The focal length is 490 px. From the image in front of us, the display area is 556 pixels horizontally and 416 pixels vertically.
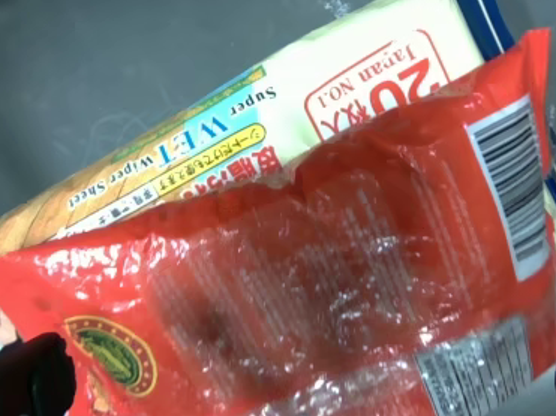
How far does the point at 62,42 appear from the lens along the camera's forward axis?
0.167 m

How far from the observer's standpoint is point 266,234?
121 millimetres

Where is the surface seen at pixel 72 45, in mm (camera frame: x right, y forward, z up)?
(-69, 167, 55)

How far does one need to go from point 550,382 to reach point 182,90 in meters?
0.175

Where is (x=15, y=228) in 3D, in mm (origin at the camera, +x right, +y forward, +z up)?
(-80, 156, -6)

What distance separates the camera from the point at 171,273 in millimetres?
125

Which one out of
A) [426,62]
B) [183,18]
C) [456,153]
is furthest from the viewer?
[183,18]

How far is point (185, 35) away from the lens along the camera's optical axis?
16.3 cm

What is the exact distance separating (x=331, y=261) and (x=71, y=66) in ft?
0.376

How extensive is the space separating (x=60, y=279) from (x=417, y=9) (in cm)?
12.2

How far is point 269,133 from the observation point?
14.6 centimetres

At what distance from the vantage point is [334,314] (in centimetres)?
12.7

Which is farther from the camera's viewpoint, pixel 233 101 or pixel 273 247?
pixel 233 101

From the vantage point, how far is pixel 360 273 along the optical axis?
122mm

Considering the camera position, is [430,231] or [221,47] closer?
[430,231]

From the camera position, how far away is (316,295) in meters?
0.125

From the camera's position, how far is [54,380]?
0.095m

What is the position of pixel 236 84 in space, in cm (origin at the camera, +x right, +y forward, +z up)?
(-1.2, 14.5, 3.7)

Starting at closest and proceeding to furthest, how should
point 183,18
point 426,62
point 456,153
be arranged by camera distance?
point 456,153
point 426,62
point 183,18

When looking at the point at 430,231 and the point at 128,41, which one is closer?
the point at 430,231

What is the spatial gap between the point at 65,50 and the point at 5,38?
2.0 cm
